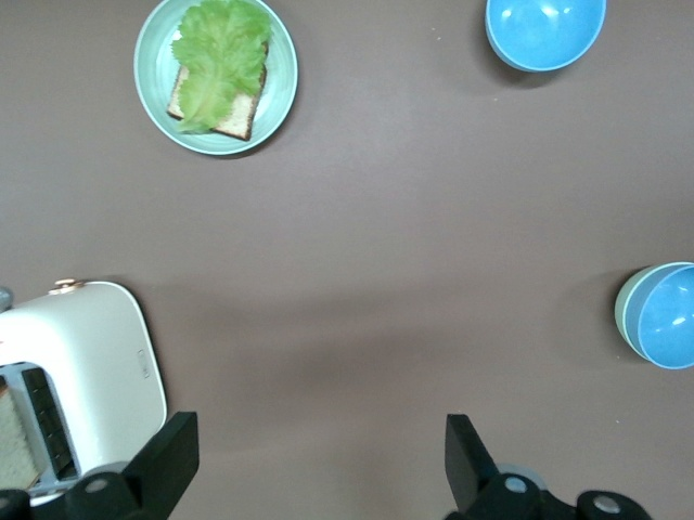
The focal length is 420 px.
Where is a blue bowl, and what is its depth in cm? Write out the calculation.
Pixel: (667, 316)
Endpoints: (653, 267), (653, 363)
Apparent span = 363 - 267 = 96 px
True span: about 12.3 cm
Depth = focal length * true span / apparent span = 420 * 12.3 / 96 = 53.8 cm
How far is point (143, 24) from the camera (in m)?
0.527
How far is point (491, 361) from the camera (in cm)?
58.5
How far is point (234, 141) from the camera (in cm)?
53.6
